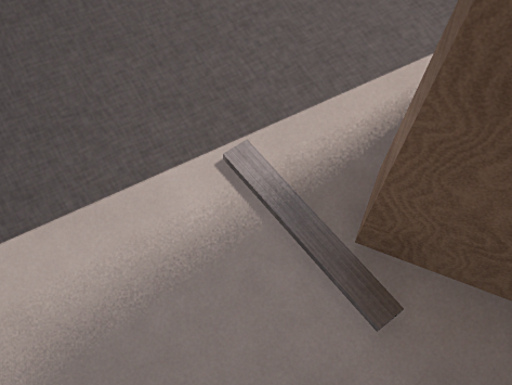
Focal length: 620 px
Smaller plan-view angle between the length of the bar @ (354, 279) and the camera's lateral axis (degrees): 51
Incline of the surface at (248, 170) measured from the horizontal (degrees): 1
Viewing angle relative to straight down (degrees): 31
